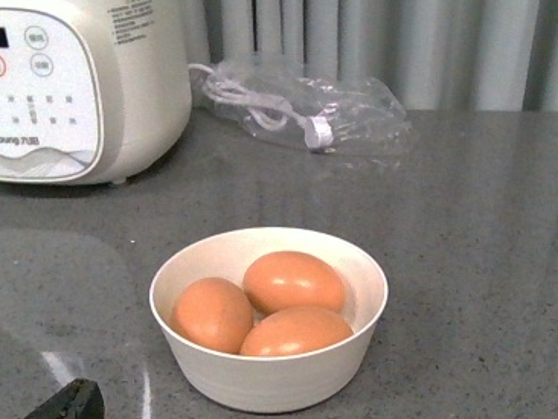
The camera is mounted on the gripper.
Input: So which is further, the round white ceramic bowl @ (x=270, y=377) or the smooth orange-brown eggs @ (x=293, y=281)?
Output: Comparing how far the round white ceramic bowl @ (x=270, y=377) and the smooth orange-brown eggs @ (x=293, y=281) are from the camera, the farther is the smooth orange-brown eggs.
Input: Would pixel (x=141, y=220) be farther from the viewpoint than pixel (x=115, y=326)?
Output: yes
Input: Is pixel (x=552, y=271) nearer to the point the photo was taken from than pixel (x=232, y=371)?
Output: no
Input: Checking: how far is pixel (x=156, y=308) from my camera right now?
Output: Pixel (x=156, y=308) sits 290mm from the camera.
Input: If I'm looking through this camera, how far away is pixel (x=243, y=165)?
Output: Pixel (x=243, y=165) is at a depth of 576mm.
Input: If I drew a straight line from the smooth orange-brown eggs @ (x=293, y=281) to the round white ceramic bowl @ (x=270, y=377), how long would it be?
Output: Between the smooth orange-brown eggs @ (x=293, y=281) and the round white ceramic bowl @ (x=270, y=377), the distance is 68mm.
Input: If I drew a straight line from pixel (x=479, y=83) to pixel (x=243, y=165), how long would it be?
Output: Pixel (x=243, y=165) lies at a distance from pixel (x=479, y=83) of about 328mm.
